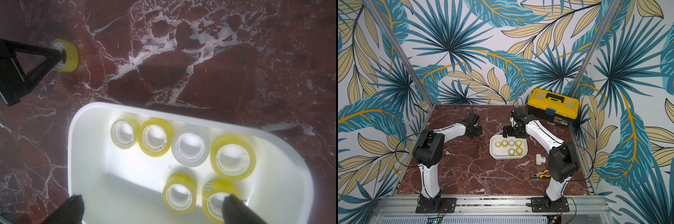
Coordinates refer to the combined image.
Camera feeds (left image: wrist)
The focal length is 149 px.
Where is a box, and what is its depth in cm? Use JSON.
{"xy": [74, 134], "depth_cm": 18.7}
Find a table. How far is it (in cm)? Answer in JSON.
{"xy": [241, 68], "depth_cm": 17.4}
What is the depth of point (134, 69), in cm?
21.7
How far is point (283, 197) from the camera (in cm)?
14.3
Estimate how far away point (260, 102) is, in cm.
17.2
